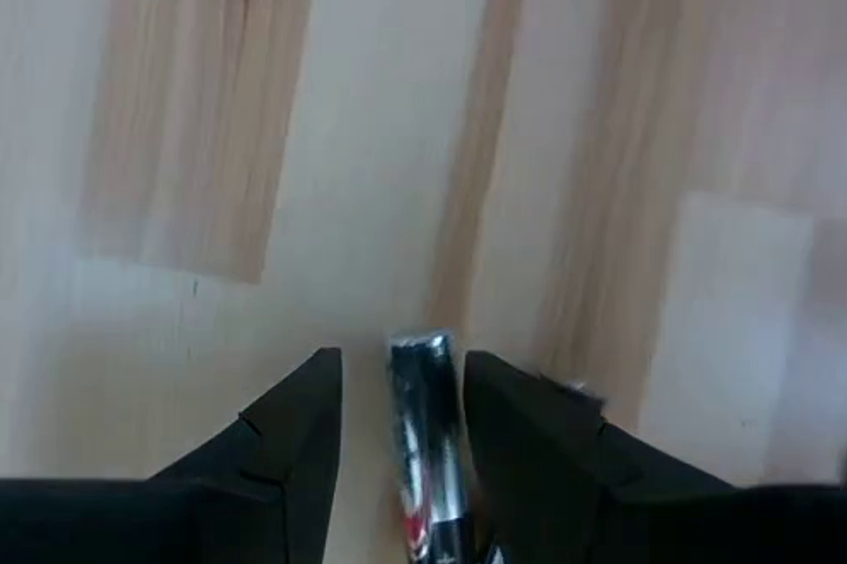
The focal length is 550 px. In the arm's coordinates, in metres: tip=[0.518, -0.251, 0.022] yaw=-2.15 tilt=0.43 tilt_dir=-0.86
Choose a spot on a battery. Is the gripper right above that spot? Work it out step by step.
Battery: pixel (425, 442)
Where the gripper would land: (405, 381)
Gap right in the image ≈ 0.002 m
Gap up in the image ≈ -0.011 m
Image right, in the arm's axes = (cos(yaw), sin(yaw)) = (cos(-2.15), sin(-2.15)) = (-0.547, -0.837)
Image up, in the arm's axes = (-sin(yaw), cos(yaw)) = (0.837, -0.547)
Move = gap right × image right + gap up × image up = 0.002 × (-0.547, -0.837) + (-0.011) × (0.837, -0.547) = (-0.010, 0.004) m
Goal = tip + move = (0.518, -0.251) + (-0.010, 0.004) = (0.508, -0.247) m
Distance to move = √((-0.010)² + 0.004²) = 0.011 m
Lined up (within 0.02 m)? 0.011 < 0.02, so yes
